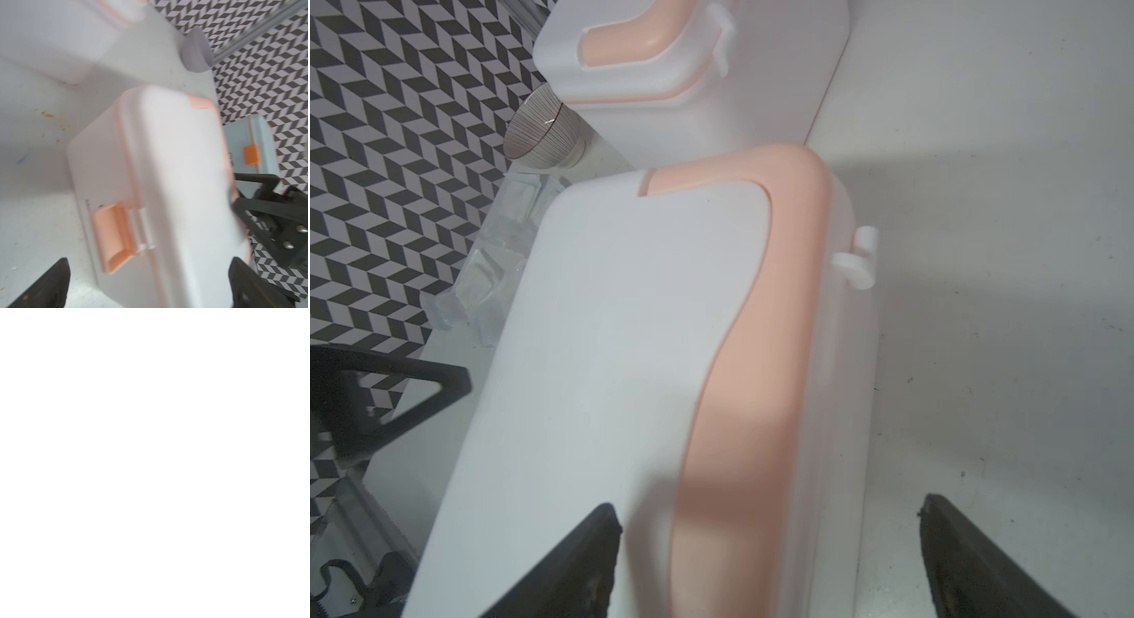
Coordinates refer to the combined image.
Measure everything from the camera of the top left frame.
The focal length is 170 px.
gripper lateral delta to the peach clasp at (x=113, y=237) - 0.020m to the left
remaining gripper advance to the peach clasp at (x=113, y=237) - 0.036m
